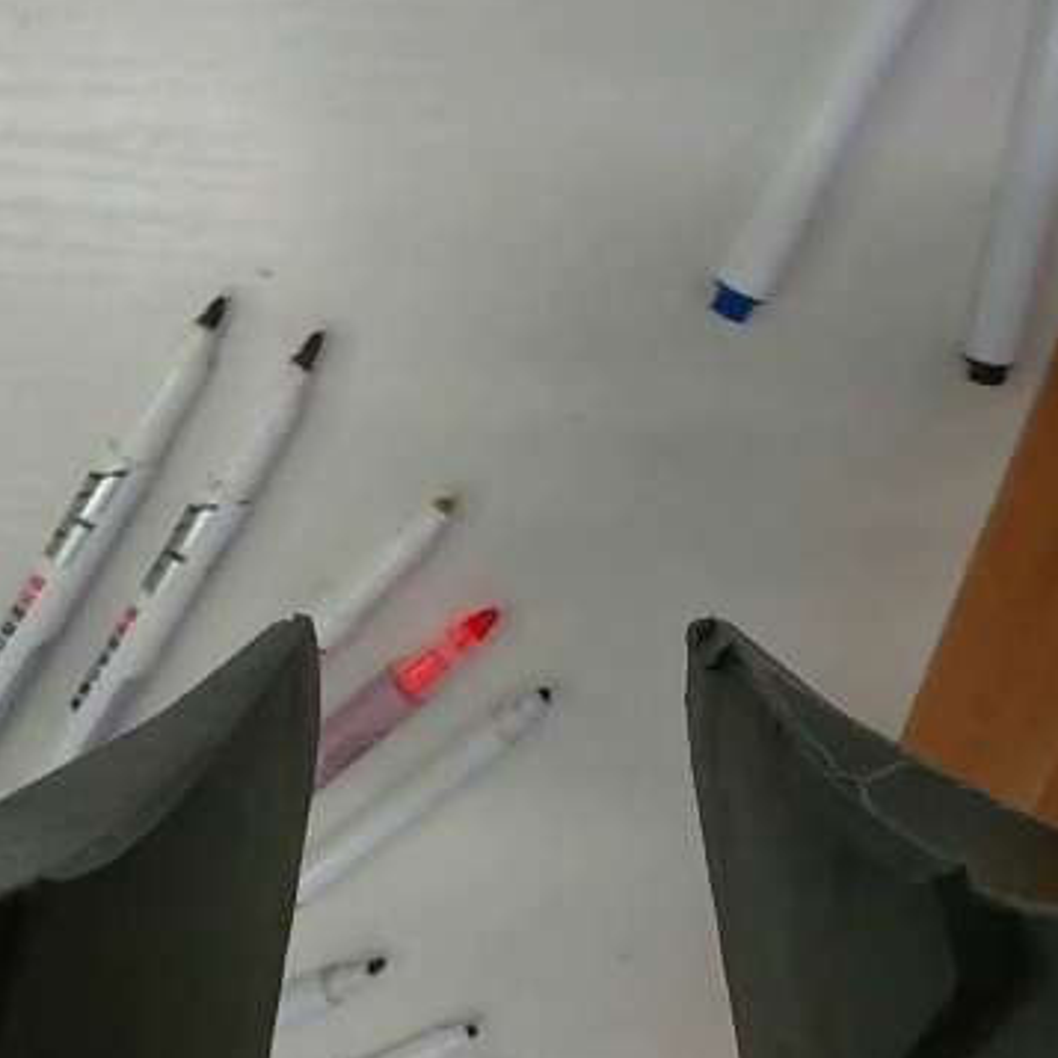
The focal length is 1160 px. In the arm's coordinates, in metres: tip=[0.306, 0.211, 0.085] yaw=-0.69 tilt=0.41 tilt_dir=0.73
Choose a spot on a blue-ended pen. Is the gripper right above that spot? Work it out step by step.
Blue-ended pen: at (748, 274)
Where the gripper would land: (477, 409)
Offset right in the picture ≈ 0.046 m
Offset up in the picture ≈ 0.028 m
Picture right, in the arm's axes = (cos(yaw), sin(yaw)) = (cos(-0.69), sin(-0.69)) = (0.771, -0.637)
Picture up, in the arm's axes = (-sin(yaw), cos(yaw)) = (0.637, 0.771)
Move = offset right · picture right + offset up · picture up = 0.046 · (0.771, -0.637) + 0.028 · (0.637, 0.771) = (0.053, -0.008) m
Target = tip + move = (0.306, 0.211) + (0.053, -0.008) = (0.359, 0.203) m
Distance to move = √(0.053² + (-0.008)²) = 0.054 m
Lined up (within 0.02 m)? 0.054 ≥ 0.02, so no
